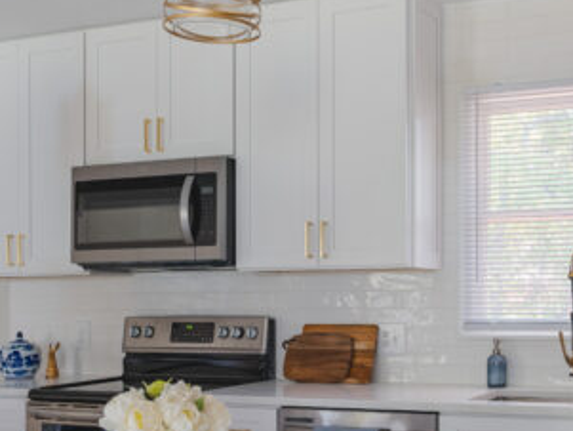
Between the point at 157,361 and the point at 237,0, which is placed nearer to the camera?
the point at 237,0

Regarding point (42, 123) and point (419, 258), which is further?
point (42, 123)

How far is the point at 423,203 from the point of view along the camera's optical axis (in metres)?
3.63

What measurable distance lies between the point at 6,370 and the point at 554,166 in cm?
271

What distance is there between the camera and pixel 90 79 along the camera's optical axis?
4318 millimetres

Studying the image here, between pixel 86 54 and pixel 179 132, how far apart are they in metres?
0.61

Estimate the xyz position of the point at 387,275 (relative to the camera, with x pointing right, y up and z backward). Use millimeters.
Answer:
(426, -252, -3908)

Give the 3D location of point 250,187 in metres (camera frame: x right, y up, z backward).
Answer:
(-0.14, 0.11, -3.89)

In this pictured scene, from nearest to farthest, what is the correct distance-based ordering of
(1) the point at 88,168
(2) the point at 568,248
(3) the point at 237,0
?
(3) the point at 237,0, (2) the point at 568,248, (1) the point at 88,168

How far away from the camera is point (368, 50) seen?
144 inches

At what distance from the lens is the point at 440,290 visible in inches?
149

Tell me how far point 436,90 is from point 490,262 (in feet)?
2.39

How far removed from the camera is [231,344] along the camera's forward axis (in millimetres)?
4165

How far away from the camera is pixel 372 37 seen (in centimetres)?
364

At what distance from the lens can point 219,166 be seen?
3.90 m

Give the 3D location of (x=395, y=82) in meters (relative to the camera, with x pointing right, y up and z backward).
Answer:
(0.42, 0.50, -3.58)

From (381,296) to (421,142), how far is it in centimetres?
70

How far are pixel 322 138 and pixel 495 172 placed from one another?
2.34 feet

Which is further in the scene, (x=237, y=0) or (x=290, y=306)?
(x=290, y=306)

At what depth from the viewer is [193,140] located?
4026mm

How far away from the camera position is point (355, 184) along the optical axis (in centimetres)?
363

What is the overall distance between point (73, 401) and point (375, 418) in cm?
125

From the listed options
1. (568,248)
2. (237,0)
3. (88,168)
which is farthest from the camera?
(88,168)
